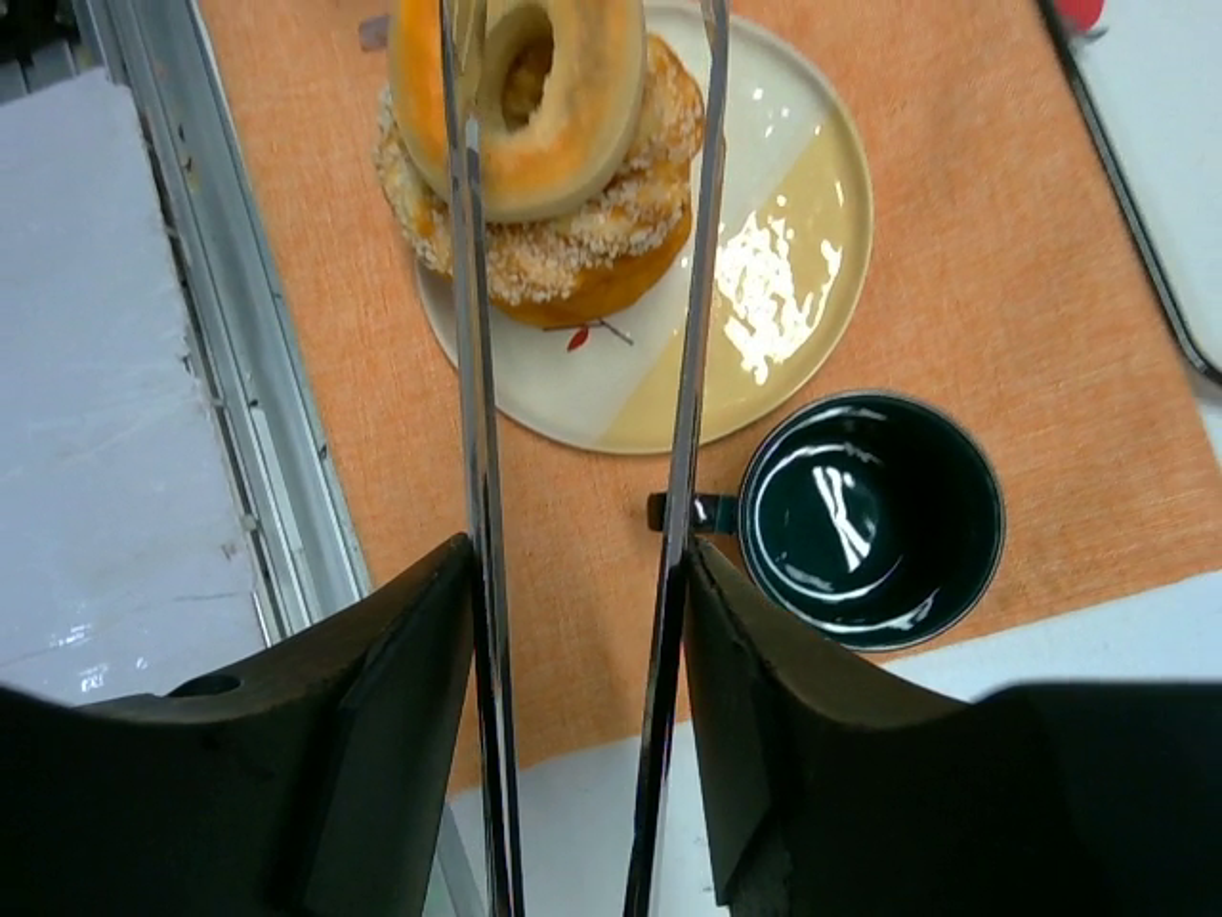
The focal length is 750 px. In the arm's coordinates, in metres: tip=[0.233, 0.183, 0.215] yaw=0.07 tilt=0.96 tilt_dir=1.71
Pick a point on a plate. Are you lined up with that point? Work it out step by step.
Plate: at (596, 386)
Spot straight below the gripper: (638, 537)
Gap right in the image ≈ -0.018 m
Gap up in the image ≈ 0.068 m
Image right, in the arm's axes = (cos(yaw), sin(yaw)) = (cos(0.07), sin(0.07)) = (0.998, 0.070)
Image up, in the arm's axes = (-sin(yaw), cos(yaw)) = (-0.070, 0.998)
Move = gap right × image right + gap up × image up = -0.018 × (0.998, 0.070) + 0.068 × (-0.070, 0.998) = (-0.023, 0.067) m
Goal = tip + move = (0.233, 0.183) + (-0.023, 0.067) = (0.210, 0.250) m
Distance to move = √((-0.023)² + 0.067²) = 0.071 m
Lined up (within 0.02 m)? 0.071 ≥ 0.02, so no
